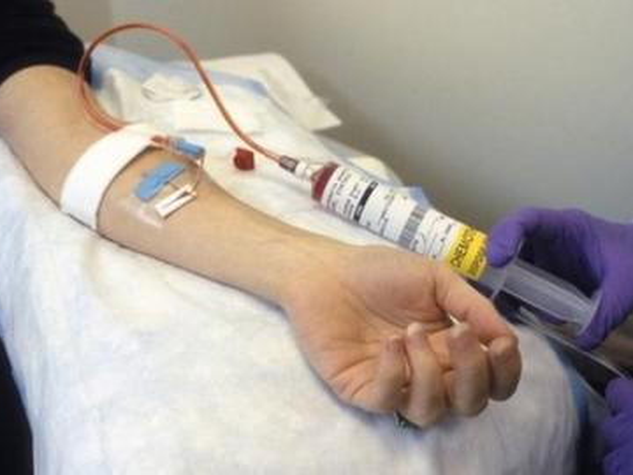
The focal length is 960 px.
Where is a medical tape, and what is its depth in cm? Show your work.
Pixel: (101, 171)
Opposite edges: (67, 211), (139, 124)
Size in the image = √((139 − 67)² + (211 − 124)²) = 113 px
Physical size ≈ 7.0 cm
Distance from the camera = focal length × physical size ÷ size in the image = 960 × 7.0 ÷ 113 = 59.5 cm
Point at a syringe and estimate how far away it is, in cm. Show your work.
Pixel: (443, 240)
Opposite edges: (299, 169), (591, 317)
Size in the image = √((591 − 299)² + (317 − 169)²) = 327 px
Physical size ≈ 19.7 cm
Distance from the camera = focal length × physical size ÷ size in the image = 960 × 19.7 ÷ 327 = 57.8 cm
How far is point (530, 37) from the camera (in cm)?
74.2
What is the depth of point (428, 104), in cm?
85.0
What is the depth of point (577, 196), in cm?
76.8
